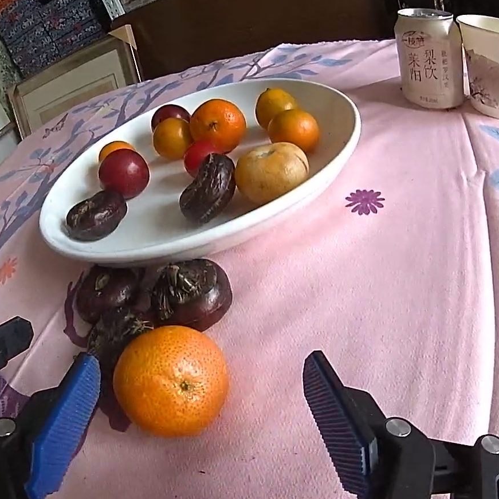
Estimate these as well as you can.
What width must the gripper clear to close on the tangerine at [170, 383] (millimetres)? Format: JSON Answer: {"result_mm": 44}
